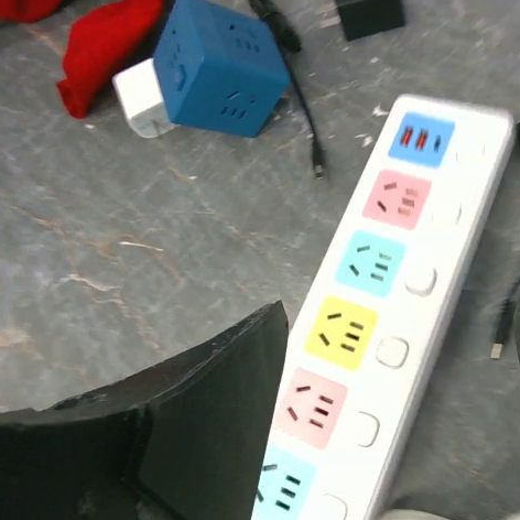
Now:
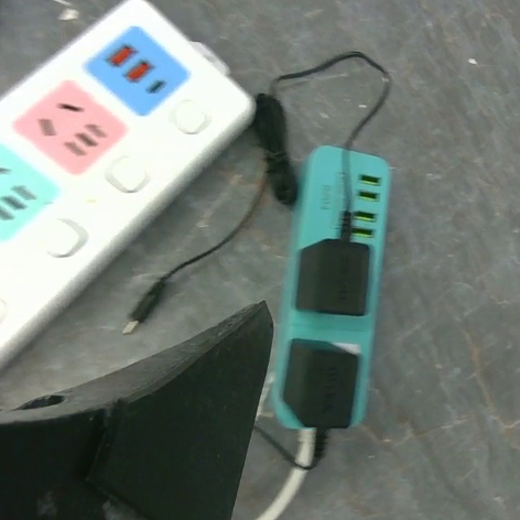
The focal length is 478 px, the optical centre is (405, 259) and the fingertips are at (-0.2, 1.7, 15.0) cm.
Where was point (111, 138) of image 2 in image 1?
[423, 193]
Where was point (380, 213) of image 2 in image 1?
out of view
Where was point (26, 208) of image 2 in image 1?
[389, 267]
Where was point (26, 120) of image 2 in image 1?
[368, 207]
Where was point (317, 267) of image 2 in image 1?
out of view
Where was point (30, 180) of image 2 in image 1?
[383, 246]
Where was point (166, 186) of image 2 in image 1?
[477, 210]
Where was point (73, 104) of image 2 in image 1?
[390, 182]
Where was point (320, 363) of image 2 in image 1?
out of view
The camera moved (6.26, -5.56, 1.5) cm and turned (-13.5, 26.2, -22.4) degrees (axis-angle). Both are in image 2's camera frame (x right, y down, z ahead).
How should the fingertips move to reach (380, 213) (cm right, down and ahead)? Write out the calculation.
In image 1: out of view, so can't triangulate
Depth by eye ≈ 28.2 cm
Right of the camera = (x - centre x) * depth / focal length = (380 - 405) * 28.2 / 478 = -1.5 cm
Down from the camera = (y - centre y) * depth / focal length = (213 - 259) * 28.2 / 478 = -2.7 cm
From the fingertips = (right, down, depth) - fingertips = (-1.5, -2.7, 28.2) - (-0.2, 1.7, 15.0) = (-1.3, -4.4, 13.2) cm
Is that point where the fingertips would close? no
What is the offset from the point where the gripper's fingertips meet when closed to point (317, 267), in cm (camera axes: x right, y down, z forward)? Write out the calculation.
In image 1: out of view, so can't triangulate
Depth by eye ≈ 21.5 cm
Right of the camera = (x - centre x) * depth / focal length = (317 - 405) * 21.5 / 478 = -4.0 cm
Down from the camera = (y - centre y) * depth / focal length = (267 - 259) * 21.5 / 478 = 0.4 cm
From the fingertips = (right, down, depth) - fingertips = (-4.0, 0.4, 21.5) - (-0.2, 1.7, 15.0) = (-3.8, -1.3, 6.5) cm
Is that point where the fingertips would close? no
